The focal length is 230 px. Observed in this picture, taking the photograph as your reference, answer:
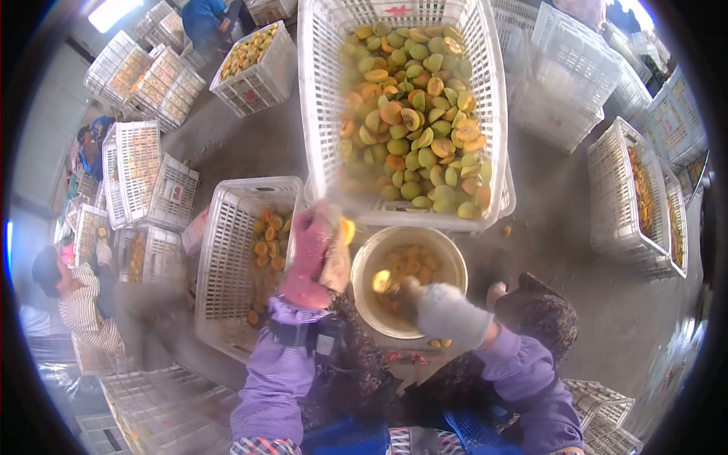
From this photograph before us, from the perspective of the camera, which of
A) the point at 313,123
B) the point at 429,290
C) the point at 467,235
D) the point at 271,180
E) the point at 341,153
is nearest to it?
the point at 429,290

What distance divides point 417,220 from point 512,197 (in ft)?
0.814

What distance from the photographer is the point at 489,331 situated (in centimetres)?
24.8

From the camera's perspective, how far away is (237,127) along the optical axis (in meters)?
0.965

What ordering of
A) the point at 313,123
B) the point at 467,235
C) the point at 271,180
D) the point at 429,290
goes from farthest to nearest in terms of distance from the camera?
the point at 467,235 > the point at 271,180 > the point at 313,123 > the point at 429,290

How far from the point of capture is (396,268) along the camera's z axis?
2.271 ft

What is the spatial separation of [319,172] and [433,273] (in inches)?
17.33

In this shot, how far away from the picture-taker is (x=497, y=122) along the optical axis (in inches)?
12.93

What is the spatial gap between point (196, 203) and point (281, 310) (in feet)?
3.740

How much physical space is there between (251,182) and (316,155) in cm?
30.1

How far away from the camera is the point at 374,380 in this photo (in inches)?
14.87

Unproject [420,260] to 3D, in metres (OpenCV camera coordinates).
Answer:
(0.170, 0.086, 0.675)

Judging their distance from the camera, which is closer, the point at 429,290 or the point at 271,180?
the point at 429,290

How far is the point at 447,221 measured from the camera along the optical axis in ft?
1.373

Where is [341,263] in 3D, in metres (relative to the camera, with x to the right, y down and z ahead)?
(-0.025, 0.038, 0.274)

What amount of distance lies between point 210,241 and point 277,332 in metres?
0.516

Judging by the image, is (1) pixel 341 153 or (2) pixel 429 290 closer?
(2) pixel 429 290

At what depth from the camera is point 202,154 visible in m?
1.042

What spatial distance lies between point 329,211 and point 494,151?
0.317 meters

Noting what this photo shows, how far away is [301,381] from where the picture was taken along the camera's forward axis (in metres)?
0.274

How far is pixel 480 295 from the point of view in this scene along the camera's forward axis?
784 millimetres

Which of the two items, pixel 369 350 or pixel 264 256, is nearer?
pixel 369 350

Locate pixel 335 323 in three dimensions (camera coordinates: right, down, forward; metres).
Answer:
(-0.035, 0.116, 0.273)
